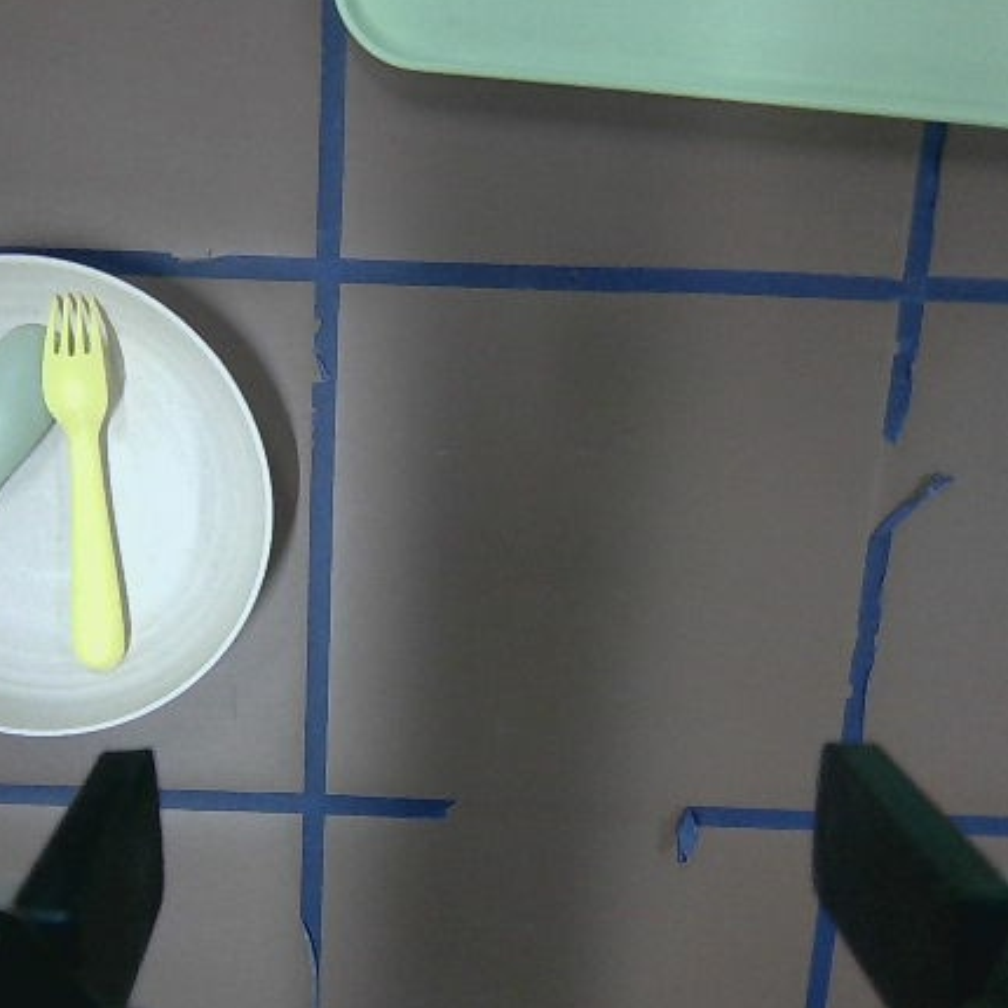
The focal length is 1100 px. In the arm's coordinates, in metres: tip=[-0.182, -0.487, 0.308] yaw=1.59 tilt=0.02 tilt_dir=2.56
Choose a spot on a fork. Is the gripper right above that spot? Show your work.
Fork: at (76, 380)
Going straight down, the gripper lands at: (441, 460)
Offset right in the image ≈ -0.146 m
Offset up in the image ≈ 0.038 m
Image right, in the arm's axes = (cos(yaw), sin(yaw)) = (cos(1.59), sin(1.59)) = (-0.019, 1.000)
Image up, in the arm's axes = (-sin(yaw), cos(yaw)) = (-1.000, -0.019)
Move = offset right × image right + offset up × image up = -0.146 × (-0.019, 1.000) + 0.038 × (-1.000, -0.019) = (-0.035, -0.147) m
New position = tip + move = (-0.182, -0.487) + (-0.035, -0.147) = (-0.217, -0.634) m
Length of the move = √((-0.035)² + (-0.147)²) = 0.151 m
Lined up (within 0.02 m)? 0.151 ≥ 0.02, so no
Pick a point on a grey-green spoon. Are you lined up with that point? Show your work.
Grey-green spoon: at (3, 423)
Going straight down, the gripper lands at: (441, 460)
Offset right in the image ≈ -0.179 m
Offset up in the image ≈ 0.021 m
Image right, in the arm's axes = (cos(yaw), sin(yaw)) = (cos(1.59), sin(1.59)) = (-0.019, 1.000)
Image up, in the arm's axes = (-sin(yaw), cos(yaw)) = (-1.000, -0.019)
Move = offset right × image right + offset up × image up = -0.179 × (-0.019, 1.000) + 0.021 × (-1.000, -0.019) = (-0.018, -0.179) m
New position = tip + move = (-0.182, -0.487) + (-0.018, -0.179) = (-0.200, -0.666) m
Length of the move = √((-0.018)² + (-0.179)²) = 0.180 m
Lined up (within 0.02 m)? 0.180 ≥ 0.02, so no
